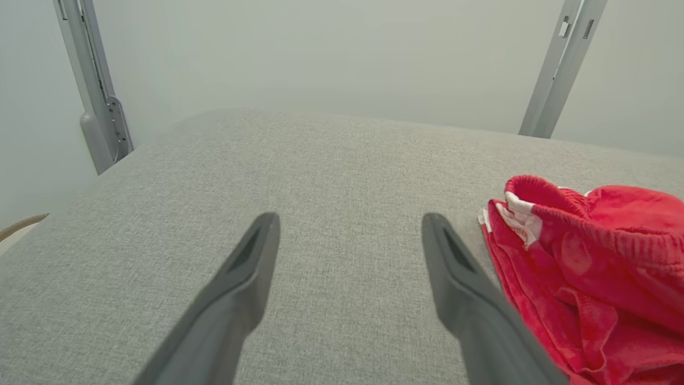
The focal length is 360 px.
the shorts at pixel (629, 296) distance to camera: 19 centimetres
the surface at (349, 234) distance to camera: 28 centimetres
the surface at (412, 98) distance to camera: 79 centimetres
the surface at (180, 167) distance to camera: 37 centimetres
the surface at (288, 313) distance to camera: 23 centimetres
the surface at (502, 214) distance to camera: 27 centimetres
